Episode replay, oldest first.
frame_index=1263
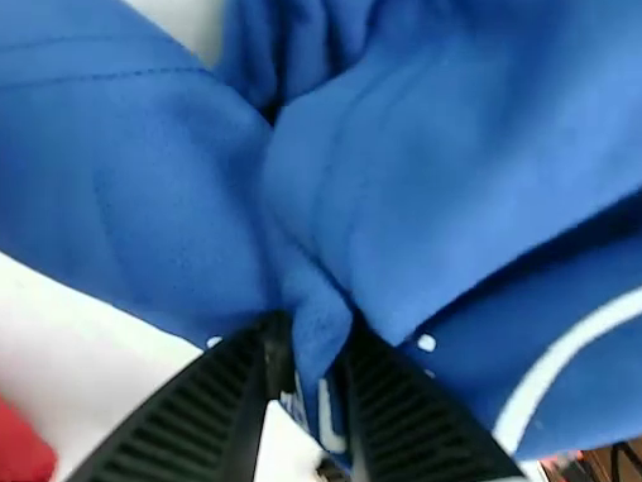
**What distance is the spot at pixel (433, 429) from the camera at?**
9.3 centimetres

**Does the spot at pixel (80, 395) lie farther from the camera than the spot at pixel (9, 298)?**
Yes

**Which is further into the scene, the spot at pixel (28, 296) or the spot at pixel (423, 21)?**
The spot at pixel (28, 296)

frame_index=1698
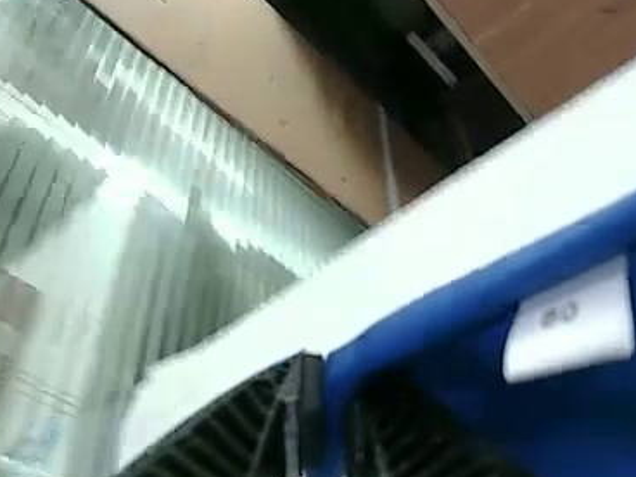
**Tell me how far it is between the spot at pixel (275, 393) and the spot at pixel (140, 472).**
2.7 centimetres

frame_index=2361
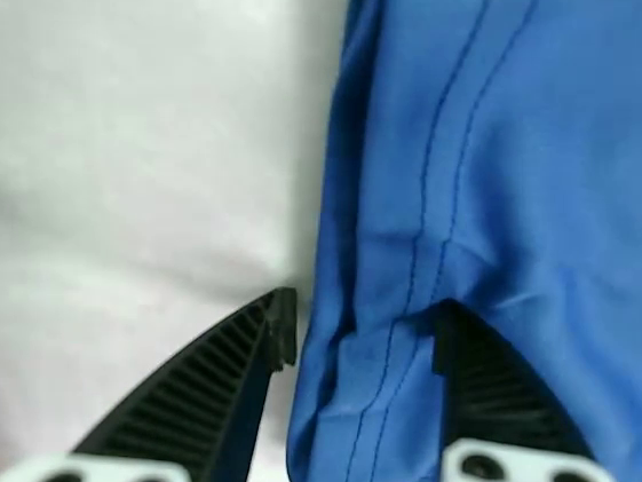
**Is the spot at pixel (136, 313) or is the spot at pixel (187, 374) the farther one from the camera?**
The spot at pixel (136, 313)

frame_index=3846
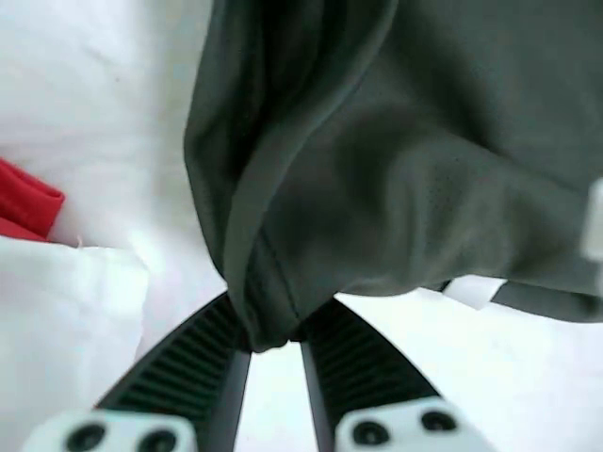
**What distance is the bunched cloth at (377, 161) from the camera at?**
12.4 centimetres

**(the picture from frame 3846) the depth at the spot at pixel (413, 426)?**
7.3 centimetres

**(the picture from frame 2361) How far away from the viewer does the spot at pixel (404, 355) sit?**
13.1 centimetres

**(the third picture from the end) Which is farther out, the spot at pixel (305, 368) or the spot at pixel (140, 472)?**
The spot at pixel (305, 368)

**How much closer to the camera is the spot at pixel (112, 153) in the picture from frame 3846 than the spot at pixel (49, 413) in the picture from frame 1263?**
8.3 centimetres

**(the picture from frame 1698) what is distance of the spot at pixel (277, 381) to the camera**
12.2 centimetres

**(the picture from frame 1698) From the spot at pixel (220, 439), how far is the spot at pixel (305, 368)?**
2.4 centimetres

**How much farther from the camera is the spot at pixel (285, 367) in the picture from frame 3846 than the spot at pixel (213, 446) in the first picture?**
7.4 centimetres

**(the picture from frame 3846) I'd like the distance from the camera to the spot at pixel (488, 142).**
12.7 centimetres

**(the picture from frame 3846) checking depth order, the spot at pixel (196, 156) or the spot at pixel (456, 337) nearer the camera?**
The spot at pixel (196, 156)

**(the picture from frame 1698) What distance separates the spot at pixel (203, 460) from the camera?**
10.1 centimetres

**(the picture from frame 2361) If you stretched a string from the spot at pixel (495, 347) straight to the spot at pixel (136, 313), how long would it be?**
9.2 centimetres

